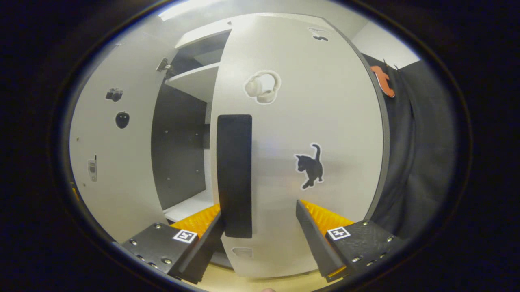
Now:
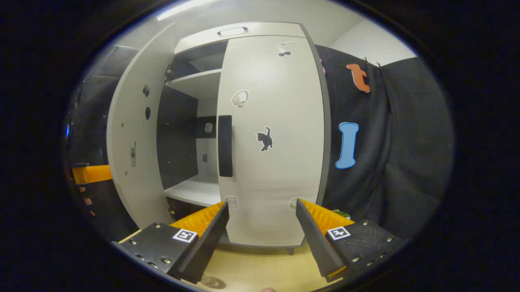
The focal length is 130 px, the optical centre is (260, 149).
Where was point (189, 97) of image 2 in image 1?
[194, 99]
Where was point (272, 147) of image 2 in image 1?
[317, 174]
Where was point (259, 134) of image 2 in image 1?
[296, 153]
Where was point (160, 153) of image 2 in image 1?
[156, 169]
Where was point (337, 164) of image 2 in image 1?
hidden
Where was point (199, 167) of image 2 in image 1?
[208, 183]
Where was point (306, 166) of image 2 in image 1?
[358, 198]
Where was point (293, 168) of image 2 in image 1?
[342, 203]
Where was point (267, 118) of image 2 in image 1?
[310, 125]
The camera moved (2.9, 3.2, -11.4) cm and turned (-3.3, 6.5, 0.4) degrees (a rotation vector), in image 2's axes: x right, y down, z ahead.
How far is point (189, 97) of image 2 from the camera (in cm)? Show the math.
Same point in image 1: (194, 99)
Lens distortion: too large to triangulate
Depth ≈ 49.5 cm
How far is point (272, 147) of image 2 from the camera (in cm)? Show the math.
Same point in image 1: (317, 174)
Lens distortion: too large to triangulate
Depth ≈ 27.5 cm
